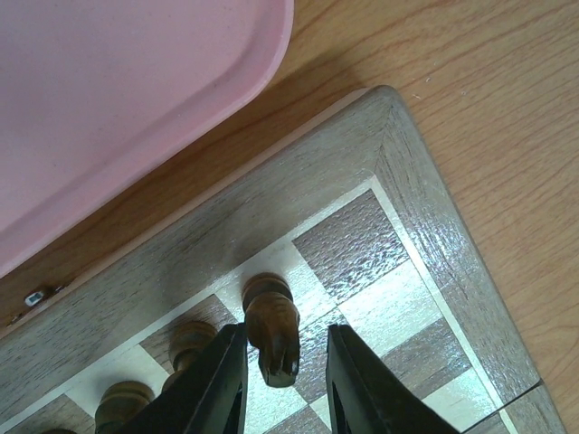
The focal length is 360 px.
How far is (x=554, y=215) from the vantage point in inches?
6.20

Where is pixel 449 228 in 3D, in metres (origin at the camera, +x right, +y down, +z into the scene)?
(0.057, 0.003, 0.122)

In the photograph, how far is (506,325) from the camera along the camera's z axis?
0.453 feet

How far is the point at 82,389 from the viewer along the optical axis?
11.8cm

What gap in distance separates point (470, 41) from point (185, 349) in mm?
147

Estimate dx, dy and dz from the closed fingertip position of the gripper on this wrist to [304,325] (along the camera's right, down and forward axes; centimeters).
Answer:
(0.6, 0.3, 2.9)

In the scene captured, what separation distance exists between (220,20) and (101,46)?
0.038 metres

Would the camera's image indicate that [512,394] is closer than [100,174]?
No

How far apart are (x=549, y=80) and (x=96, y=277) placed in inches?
7.15

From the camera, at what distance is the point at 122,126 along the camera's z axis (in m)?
0.118

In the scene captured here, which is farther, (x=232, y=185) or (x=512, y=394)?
(x=512, y=394)

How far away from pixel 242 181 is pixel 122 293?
0.170 ft

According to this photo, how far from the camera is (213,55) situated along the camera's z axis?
0.380 ft

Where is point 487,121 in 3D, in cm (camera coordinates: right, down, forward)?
(8.0, -3.9, 14.0)

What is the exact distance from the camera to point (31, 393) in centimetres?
11.6

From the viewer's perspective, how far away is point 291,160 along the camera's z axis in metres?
0.107

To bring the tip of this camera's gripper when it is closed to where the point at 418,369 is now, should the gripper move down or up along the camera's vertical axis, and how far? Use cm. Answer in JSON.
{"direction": "down", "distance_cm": 2.5}

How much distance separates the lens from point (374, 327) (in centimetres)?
12.9

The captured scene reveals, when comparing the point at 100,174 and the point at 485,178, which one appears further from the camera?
the point at 485,178

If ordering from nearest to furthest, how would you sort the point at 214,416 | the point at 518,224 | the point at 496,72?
the point at 214,416, the point at 496,72, the point at 518,224

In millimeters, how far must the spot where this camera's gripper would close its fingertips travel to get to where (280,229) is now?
36

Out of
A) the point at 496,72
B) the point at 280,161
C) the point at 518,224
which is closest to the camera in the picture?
the point at 280,161

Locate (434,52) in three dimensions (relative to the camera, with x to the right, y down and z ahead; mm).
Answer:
(55, -61, 129)

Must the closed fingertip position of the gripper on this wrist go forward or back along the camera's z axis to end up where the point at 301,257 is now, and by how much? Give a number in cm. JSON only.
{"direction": "forward", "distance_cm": 2.2}

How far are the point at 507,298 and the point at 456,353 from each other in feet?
0.164

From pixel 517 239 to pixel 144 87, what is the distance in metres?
0.165

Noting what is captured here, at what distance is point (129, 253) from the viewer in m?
0.108
